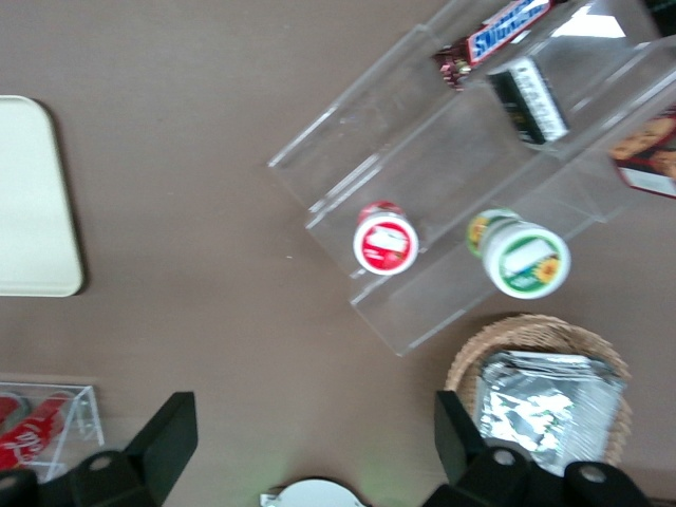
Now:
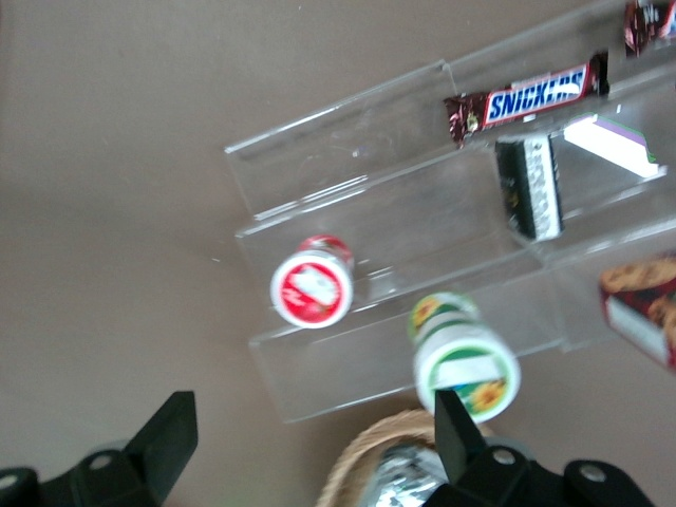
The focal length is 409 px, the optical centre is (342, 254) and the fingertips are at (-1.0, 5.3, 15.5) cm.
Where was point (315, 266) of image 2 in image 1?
[382, 225]
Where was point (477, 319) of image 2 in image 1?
[521, 219]
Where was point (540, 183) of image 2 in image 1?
[534, 96]
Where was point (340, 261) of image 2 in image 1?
[398, 215]
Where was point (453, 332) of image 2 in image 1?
[505, 231]
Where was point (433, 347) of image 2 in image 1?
[493, 247]
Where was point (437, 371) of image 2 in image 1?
[503, 263]
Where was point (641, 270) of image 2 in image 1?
[641, 135]
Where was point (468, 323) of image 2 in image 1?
[514, 222]
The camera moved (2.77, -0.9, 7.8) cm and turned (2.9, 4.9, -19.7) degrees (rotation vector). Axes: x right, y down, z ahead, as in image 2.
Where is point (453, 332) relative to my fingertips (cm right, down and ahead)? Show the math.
Match in image 1: (505, 231)
Lens distortion: small
With the camera's turn undone = (505, 231) rotated by (-2.9, -4.9, 19.7) degrees = (461, 301)
Shift in y = 301 − 332 = -31 px
Pixels from centre = 301 − 254 = 47 px
Depth = (focal length × move down − pixels from centre × move ahead) ÷ shift = (409 × (-0.9) − 47 × 7.8) ÷ (-31) = (-368.1 − 366.6) ÷ (-31) = -734.7 ÷ (-31) = 23.7 cm
Right of the camera = (x − centre x) × depth ÷ focal length = (453 − 342) × 23.7 ÷ 409 = 6.4 cm
Down from the camera = (y − centre y) × depth ÷ focal length = (332 − 254) × 23.7 ÷ 409 = 4.5 cm
From the fingertips = (right, down, depth) − fingertips = (6.4, 4.5, 23.7) − (-1.0, 5.3, 15.5) = (7.4, -0.8, 8.2) cm
Is that point where the fingertips would close? no
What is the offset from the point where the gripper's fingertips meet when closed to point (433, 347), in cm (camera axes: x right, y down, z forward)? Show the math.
Match in image 1: (493, 247)
Lens distortion: small
With the camera's turn undone = (493, 247) rotated by (-2.9, -4.9, 19.7) degrees = (446, 311)
Shift in y = 311 − 347 = -36 px
Pixels from centre = 311 − 254 = 57 px
Depth = (focal length × move down − pixels from centre × move ahead) ÷ shift = (409 × (-0.9) − 57 × 7.8) ÷ (-36) = (-368.1 − 444.6) ÷ (-36) = -812.7 ÷ (-36) = 22.6 cm
Right of the camera = (x − centre x) × depth ÷ focal length = (433 − 342) × 22.6 ÷ 409 = 5.0 cm
Down from the camera = (y − centre y) × depth ÷ focal length = (347 − 254) × 22.6 ÷ 409 = 5.1 cm
From the fingertips = (right, down, depth) − fingertips = (5.0, 5.1, 22.6) − (-1.0, 5.3, 15.5) = (6.0, -0.2, 7.1) cm
Is that point where the fingertips would close? no
